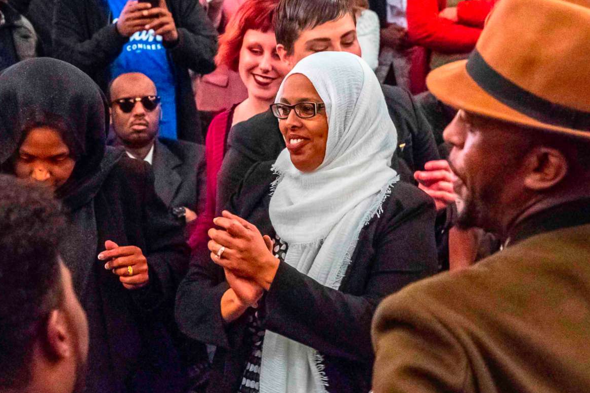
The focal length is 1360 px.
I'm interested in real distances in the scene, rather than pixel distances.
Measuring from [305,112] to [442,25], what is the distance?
1840 mm

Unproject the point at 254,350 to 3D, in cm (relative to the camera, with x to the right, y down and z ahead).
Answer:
(-7, 27, 242)

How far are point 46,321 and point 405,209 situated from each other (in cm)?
121

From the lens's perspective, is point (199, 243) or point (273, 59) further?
point (273, 59)

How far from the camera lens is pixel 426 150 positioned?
117 inches

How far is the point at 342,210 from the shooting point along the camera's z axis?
93.5 inches

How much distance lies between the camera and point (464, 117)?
143cm

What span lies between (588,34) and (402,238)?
1042 millimetres

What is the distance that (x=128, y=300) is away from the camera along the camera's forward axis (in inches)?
101

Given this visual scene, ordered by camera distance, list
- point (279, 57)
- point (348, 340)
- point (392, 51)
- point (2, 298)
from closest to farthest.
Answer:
point (2, 298) < point (348, 340) < point (279, 57) < point (392, 51)

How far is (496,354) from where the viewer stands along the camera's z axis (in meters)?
1.30

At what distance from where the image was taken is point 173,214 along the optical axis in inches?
120

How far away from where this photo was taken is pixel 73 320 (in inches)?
50.6

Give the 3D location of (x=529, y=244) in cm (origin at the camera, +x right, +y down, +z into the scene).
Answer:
(24, 5, 137)

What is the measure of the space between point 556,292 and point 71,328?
47 cm

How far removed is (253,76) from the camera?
3227 mm

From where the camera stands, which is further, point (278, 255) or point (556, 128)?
point (278, 255)

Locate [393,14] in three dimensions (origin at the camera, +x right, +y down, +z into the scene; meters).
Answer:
(0.39, -0.71, 5.31)

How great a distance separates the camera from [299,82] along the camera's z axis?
96.1 inches

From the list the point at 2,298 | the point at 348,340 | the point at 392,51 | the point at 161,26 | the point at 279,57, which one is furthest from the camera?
the point at 392,51

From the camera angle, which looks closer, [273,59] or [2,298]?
[2,298]

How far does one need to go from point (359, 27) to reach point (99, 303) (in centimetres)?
182

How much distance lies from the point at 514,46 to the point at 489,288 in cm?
25
